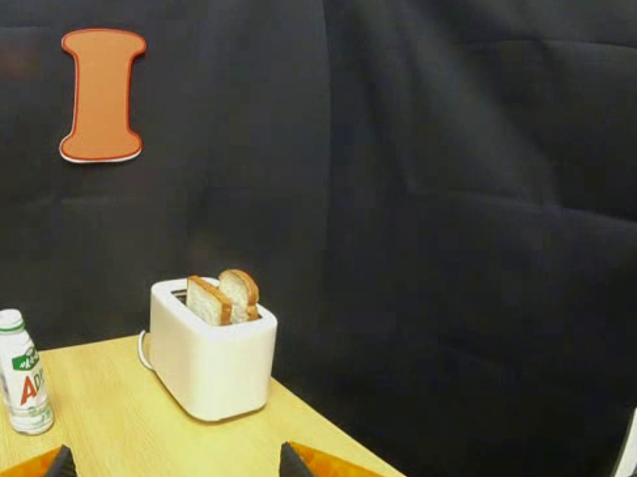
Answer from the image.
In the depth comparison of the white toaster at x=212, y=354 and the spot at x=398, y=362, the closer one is the white toaster at x=212, y=354.
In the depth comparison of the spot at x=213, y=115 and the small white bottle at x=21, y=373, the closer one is the small white bottle at x=21, y=373.
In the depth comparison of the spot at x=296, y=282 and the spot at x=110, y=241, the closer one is the spot at x=110, y=241.
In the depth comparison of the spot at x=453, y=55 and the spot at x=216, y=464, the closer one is the spot at x=216, y=464.
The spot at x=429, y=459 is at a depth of 78.4 cm.
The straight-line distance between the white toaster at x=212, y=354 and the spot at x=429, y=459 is 63.9 cm.
